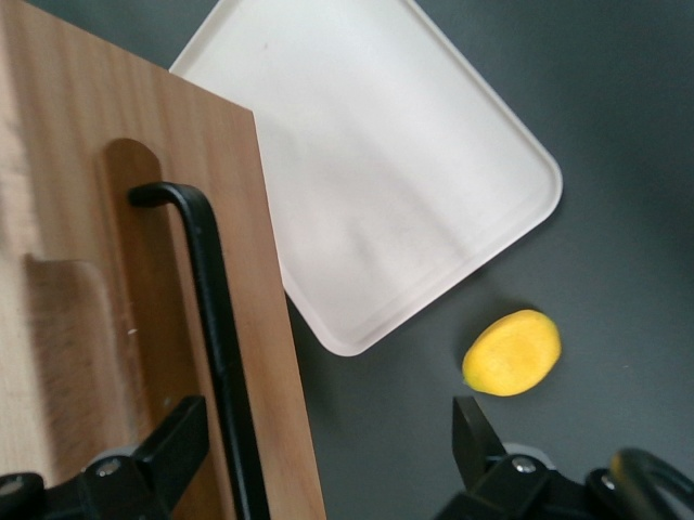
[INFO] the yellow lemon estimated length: 8.2 centimetres
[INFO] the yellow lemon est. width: 5.6 centimetres
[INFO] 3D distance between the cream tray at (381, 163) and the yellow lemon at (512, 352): 20.3 centimetres
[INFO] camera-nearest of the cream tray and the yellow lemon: the yellow lemon
